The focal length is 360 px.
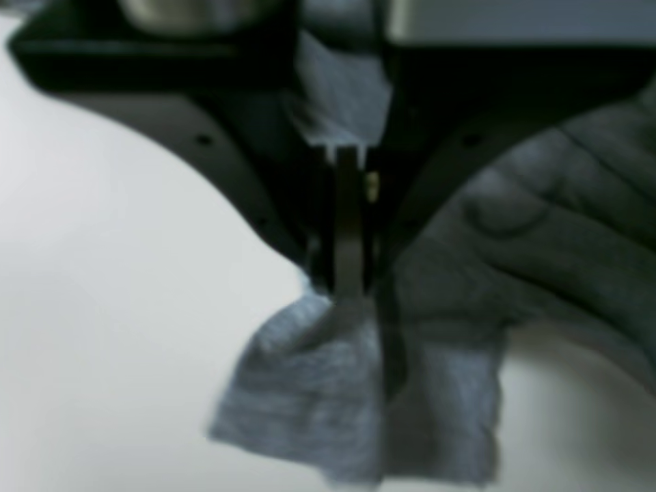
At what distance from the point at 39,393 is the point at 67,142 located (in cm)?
10.8

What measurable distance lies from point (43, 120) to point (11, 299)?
7.9 centimetres

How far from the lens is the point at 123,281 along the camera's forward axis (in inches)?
6.58

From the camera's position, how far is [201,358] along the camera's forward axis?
0.17 metres

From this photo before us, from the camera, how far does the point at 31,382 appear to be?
0.15 meters

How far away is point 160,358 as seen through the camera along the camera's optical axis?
0.545ft

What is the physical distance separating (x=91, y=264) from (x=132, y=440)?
0.08 m

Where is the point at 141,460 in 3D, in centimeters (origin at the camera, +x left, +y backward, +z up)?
(7.9, -15.9, -9.1)

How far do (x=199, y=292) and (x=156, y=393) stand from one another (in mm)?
46

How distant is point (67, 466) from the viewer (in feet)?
0.50

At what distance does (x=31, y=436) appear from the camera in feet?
0.50

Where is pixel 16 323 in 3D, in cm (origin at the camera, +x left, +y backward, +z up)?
(12.9, -15.7, -3.2)

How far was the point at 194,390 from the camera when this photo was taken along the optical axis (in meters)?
0.17

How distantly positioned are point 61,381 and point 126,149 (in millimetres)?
104

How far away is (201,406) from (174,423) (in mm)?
12

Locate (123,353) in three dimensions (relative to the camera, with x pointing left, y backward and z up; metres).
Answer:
(0.089, -0.163, -0.047)

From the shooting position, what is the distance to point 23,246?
0.16 m

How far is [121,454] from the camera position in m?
0.16
